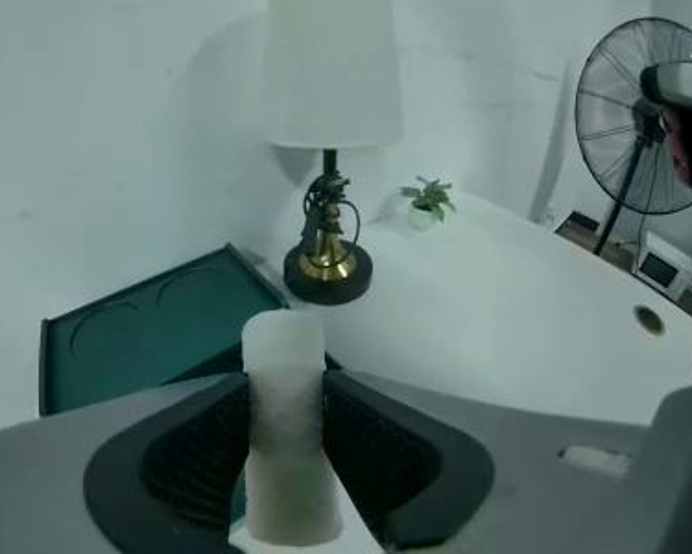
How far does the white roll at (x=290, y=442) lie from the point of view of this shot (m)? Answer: 0.108 m
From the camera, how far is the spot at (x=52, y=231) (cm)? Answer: 21.7 cm
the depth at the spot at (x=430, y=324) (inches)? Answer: 14.5 in
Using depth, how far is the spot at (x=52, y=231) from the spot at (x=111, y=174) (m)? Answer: 0.108 m
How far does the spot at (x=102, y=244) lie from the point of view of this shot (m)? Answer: 0.265 m
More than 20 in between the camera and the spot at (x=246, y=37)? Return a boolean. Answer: false
